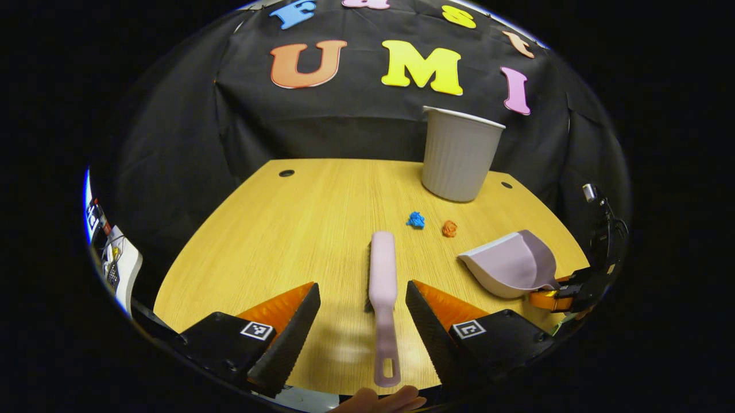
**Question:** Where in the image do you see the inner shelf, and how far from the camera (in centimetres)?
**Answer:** I can't see the inner shelf here.

**Question:** Does this frame include the worktop? Write 1 for yes and 0 for no.
**Answer:** 1

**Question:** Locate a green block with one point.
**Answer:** I can't spot any green block.

